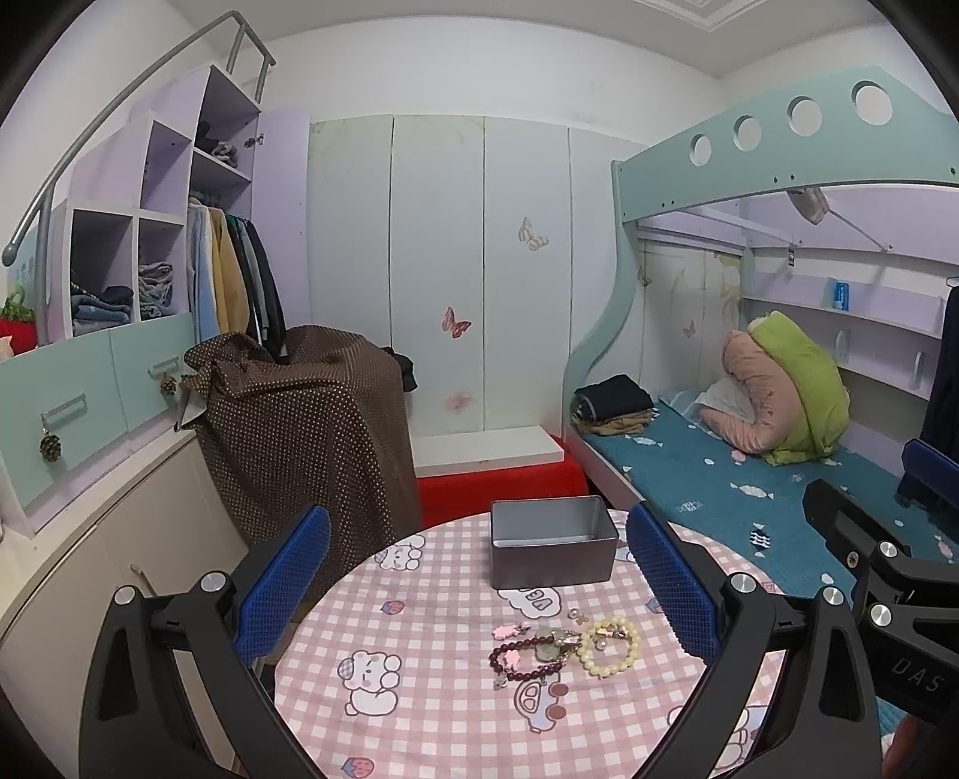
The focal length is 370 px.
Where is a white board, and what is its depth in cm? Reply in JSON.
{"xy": [437, 153], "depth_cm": 135.1}
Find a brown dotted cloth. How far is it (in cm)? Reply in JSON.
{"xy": [314, 428], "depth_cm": 81.3}
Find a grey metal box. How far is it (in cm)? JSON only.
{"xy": [570, 550], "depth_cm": 37.8}
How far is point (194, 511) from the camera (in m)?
0.69
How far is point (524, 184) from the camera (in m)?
1.45
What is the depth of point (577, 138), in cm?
141.0
